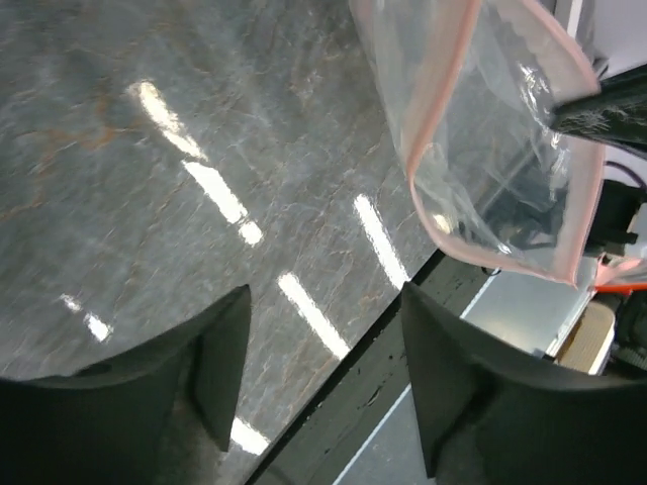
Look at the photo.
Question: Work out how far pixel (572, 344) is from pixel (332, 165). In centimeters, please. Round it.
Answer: approximately 136 cm

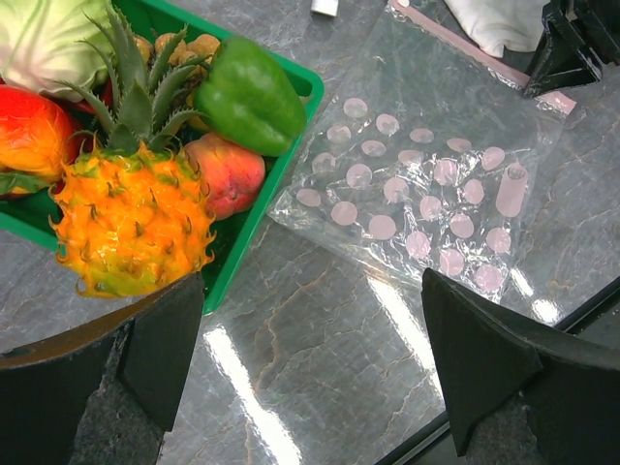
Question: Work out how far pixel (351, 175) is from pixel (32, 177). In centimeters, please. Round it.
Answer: approximately 28 cm

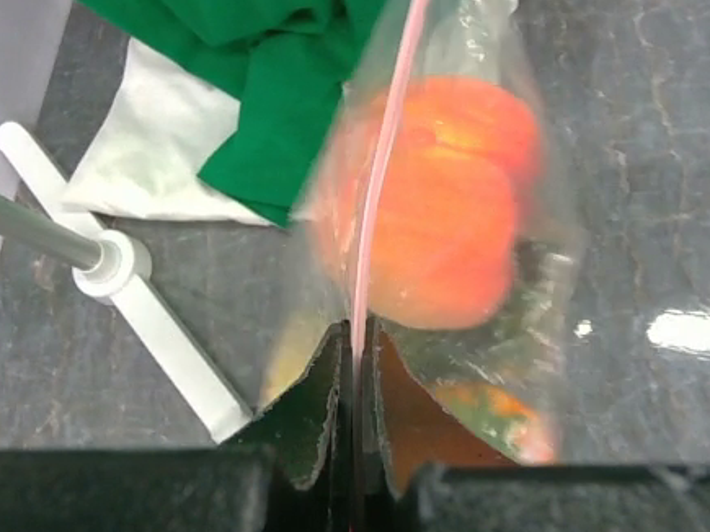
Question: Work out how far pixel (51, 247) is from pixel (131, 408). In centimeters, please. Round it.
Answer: approximately 14 cm

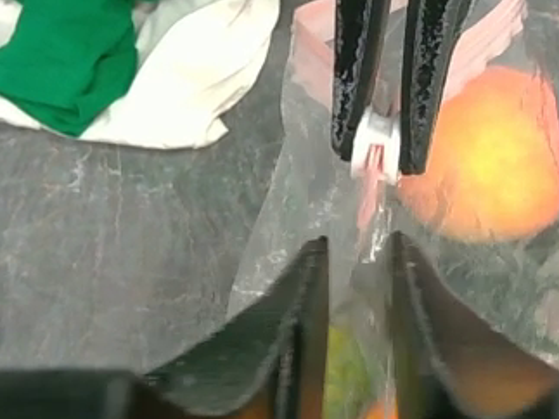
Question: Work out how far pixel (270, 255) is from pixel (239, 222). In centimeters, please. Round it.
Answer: approximately 4 cm

